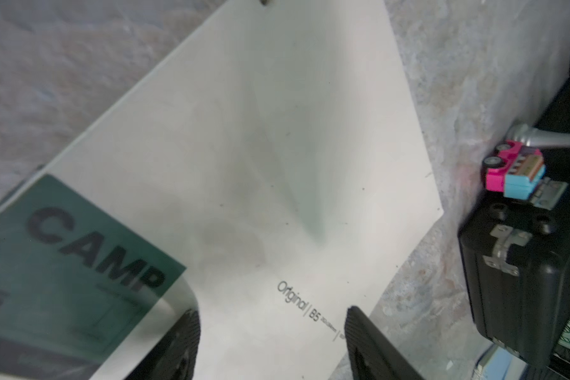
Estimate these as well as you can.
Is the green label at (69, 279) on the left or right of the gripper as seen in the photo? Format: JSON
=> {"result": "left"}
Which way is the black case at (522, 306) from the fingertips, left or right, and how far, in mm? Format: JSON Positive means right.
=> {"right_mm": 235}
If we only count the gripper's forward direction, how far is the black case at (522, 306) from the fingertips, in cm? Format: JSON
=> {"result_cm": 6.9}
